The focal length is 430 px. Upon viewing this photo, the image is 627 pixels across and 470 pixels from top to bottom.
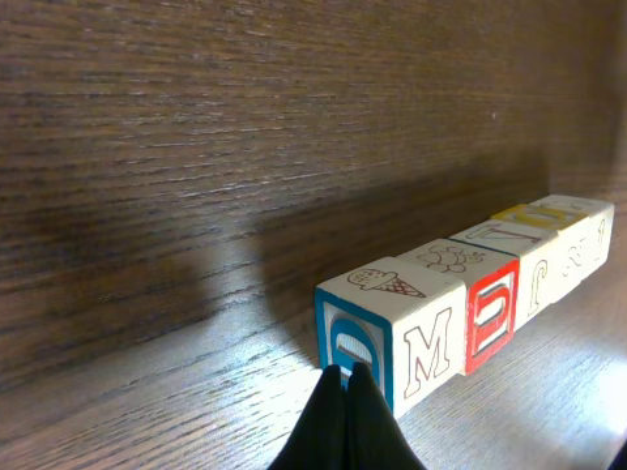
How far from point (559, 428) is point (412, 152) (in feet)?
0.916

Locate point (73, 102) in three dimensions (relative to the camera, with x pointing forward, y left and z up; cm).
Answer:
(7.8, 4.2, 2.3)

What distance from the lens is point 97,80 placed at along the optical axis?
7.9 centimetres

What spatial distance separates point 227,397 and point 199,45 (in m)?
0.083

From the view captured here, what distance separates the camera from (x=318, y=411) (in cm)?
7.0

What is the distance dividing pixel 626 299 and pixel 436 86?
328 millimetres

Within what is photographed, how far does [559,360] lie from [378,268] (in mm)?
211

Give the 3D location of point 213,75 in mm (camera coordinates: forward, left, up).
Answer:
(92, 21, 34)

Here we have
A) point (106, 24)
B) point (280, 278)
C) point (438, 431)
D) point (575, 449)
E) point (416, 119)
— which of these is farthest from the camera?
point (575, 449)

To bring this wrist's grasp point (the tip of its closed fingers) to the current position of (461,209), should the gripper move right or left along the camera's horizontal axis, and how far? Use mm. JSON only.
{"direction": "right", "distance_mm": 50}

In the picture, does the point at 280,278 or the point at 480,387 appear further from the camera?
the point at 480,387

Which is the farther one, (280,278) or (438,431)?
(438,431)

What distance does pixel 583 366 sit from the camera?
0.989 feet

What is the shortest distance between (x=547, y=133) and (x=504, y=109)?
43 millimetres

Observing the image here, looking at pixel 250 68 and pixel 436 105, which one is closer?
pixel 250 68

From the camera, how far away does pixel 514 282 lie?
0.131 m

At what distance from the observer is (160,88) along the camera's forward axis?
8.6cm

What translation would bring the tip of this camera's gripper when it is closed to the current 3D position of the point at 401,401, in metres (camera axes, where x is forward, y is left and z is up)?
(0.010, -0.015, -0.008)

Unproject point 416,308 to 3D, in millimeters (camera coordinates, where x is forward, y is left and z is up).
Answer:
(103, -25, -18)

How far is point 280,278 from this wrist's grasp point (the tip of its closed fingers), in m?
0.033

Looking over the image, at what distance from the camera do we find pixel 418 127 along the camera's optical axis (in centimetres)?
13.4

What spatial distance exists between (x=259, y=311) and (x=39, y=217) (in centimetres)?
5.2

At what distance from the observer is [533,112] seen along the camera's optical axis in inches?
7.06

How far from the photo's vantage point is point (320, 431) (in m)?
0.065

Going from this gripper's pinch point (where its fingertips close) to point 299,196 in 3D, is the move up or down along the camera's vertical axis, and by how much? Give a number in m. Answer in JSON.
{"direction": "up", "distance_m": 0.044}

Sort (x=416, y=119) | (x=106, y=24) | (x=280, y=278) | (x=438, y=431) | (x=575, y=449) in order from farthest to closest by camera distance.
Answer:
(x=575, y=449) → (x=438, y=431) → (x=416, y=119) → (x=280, y=278) → (x=106, y=24)

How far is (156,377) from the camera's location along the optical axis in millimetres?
98
